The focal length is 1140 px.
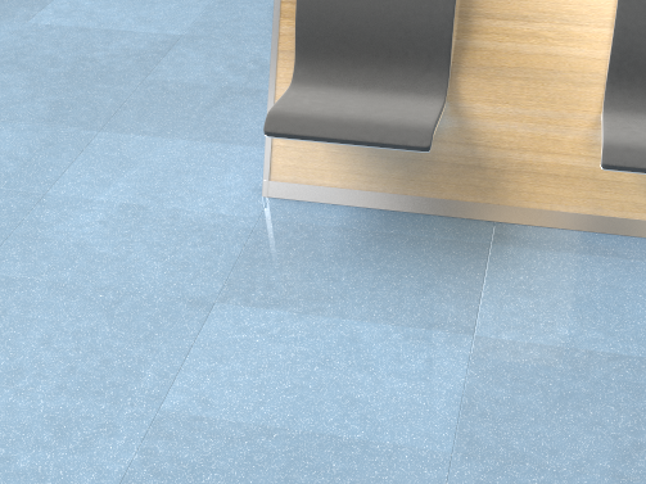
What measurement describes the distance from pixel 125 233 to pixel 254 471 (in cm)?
119

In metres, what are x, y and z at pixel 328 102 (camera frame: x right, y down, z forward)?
(0.01, -0.42, 3.47)

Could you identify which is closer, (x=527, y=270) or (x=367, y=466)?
(x=367, y=466)

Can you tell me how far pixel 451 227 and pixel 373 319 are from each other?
0.57 metres

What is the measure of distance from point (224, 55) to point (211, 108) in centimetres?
53

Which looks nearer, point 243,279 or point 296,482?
point 296,482

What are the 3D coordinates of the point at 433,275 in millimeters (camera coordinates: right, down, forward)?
(327, 100, 3378)

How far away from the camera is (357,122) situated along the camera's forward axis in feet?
10.9

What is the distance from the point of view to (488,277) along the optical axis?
3.37 metres

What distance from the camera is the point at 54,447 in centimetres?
272

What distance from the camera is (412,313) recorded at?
320cm

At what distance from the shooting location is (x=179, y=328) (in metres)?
3.14

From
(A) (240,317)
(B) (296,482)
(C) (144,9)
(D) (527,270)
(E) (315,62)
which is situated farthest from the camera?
(C) (144,9)

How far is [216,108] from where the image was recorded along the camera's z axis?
4378 mm

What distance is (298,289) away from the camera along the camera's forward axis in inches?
130

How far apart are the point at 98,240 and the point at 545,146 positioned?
142cm

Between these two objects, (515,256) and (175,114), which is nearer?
(515,256)

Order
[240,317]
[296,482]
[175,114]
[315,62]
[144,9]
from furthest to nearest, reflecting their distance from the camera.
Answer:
[144,9] > [175,114] > [315,62] > [240,317] > [296,482]

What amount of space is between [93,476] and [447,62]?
1.70 m

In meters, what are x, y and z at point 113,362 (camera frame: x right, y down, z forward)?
(-0.56, 0.32, 3.01)

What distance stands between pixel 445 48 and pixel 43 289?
1.41 meters

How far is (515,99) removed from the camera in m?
3.57

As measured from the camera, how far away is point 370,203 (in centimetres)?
372
